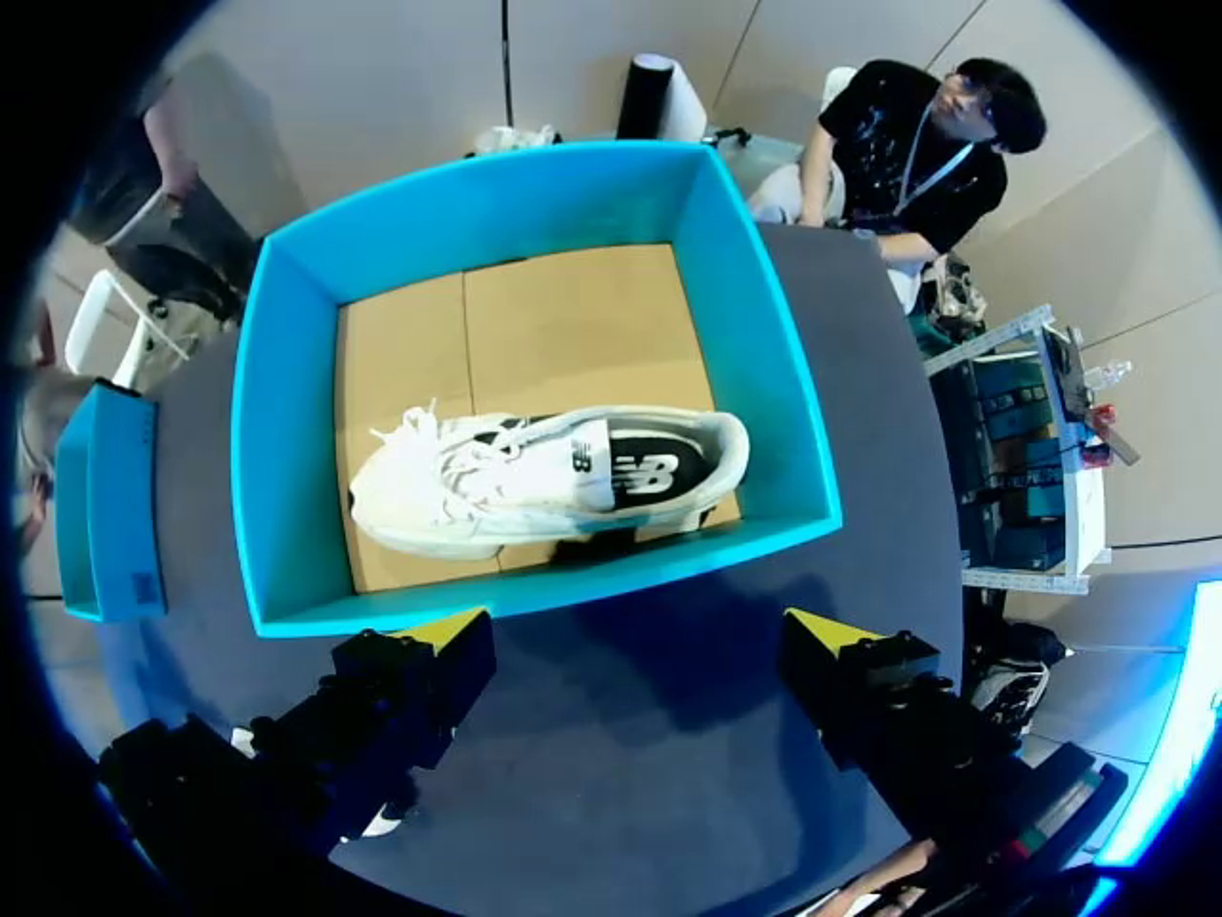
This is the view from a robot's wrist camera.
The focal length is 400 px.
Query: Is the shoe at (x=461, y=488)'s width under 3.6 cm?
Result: No
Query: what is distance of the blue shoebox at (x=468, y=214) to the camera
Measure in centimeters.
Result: 26.0 cm
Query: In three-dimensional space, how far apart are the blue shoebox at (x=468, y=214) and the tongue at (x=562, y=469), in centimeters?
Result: 23.1 cm
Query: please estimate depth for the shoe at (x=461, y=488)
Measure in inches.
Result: 9.2 in
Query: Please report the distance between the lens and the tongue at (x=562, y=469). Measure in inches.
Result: 8.9 in
